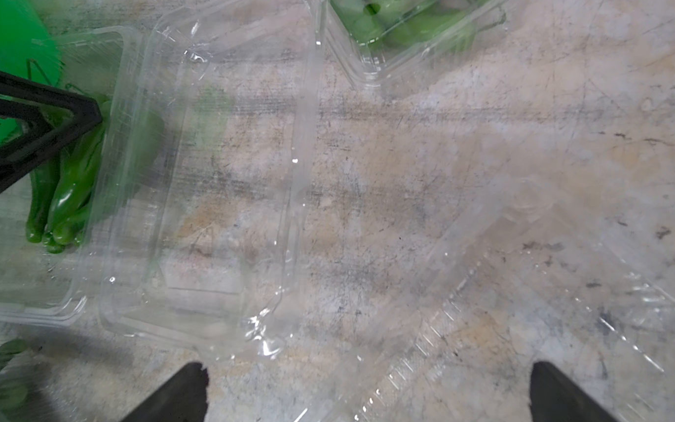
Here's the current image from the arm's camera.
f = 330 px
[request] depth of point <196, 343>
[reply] 0.228 metres
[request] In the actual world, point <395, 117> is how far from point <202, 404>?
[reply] 0.177 metres
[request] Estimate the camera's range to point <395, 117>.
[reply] 0.216 metres
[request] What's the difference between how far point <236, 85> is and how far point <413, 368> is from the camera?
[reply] 0.076 metres
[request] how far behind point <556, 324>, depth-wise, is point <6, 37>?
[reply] 0.105 metres
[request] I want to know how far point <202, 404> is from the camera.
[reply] 0.102 metres
